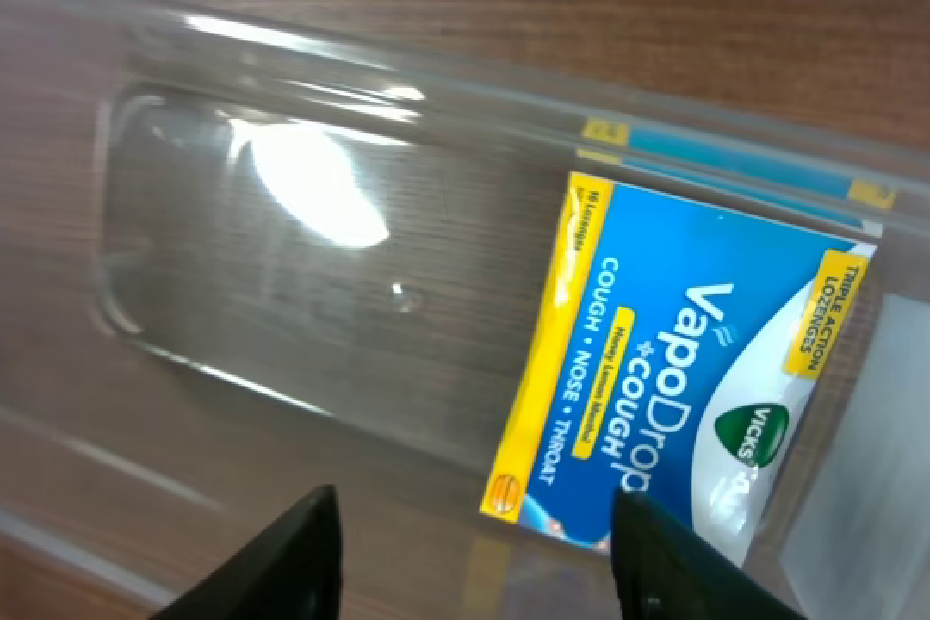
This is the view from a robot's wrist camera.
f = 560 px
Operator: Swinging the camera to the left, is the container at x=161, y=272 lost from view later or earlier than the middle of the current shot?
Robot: later
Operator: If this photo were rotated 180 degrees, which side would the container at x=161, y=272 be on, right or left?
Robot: right
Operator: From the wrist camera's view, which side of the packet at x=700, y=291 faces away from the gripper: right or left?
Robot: right
